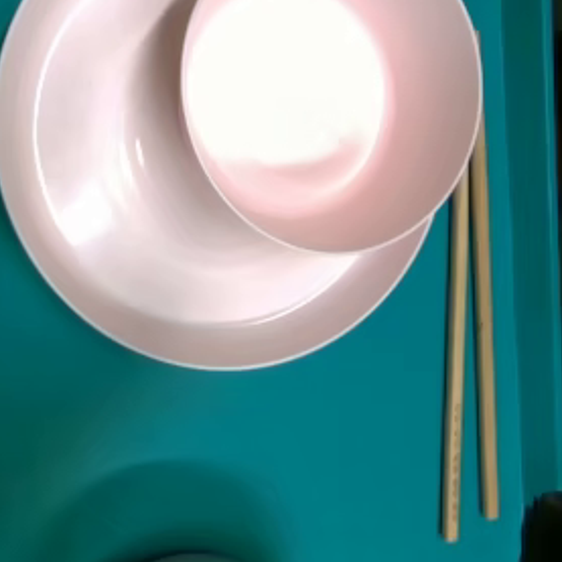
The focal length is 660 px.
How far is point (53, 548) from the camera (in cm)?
27.7
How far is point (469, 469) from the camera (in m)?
0.331
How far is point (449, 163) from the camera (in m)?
0.256
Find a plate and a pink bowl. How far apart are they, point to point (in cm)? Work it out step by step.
Plate: pixel (220, 301), depth: about 27.8 cm
Pink bowl: pixel (333, 102), depth: about 28.2 cm
Gap in the image plane: about 9.8 cm
Depth gap = 28.2 - 27.8 = 0.4 cm
Distance = sqrt(gap in the image plane^2 + depth gap^2) = sqrt(9.8^2 + 0.4^2) = 9.8 cm
